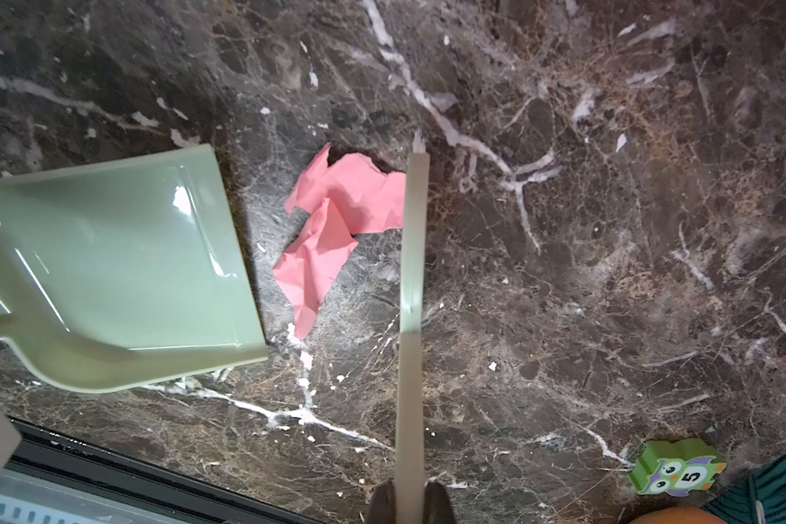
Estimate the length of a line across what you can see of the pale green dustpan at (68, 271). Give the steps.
True size ≈ 12.7 cm
Endpoints: (52, 170), (88, 393)
Size in the image = √((88 - 52)² + (393 - 170)²) = 226 px
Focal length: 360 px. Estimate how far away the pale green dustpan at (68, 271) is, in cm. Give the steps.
Depth = focal length · true size / size in the image = 360 · 12.7 / 226 = 20.2 cm
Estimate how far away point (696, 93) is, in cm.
19.2
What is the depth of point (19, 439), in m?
0.13
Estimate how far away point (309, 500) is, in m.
0.34
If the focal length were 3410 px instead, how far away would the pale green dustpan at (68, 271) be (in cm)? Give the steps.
Depth = focal length · true size / size in the image = 3410 · 12.7 / 226 = 191.6 cm
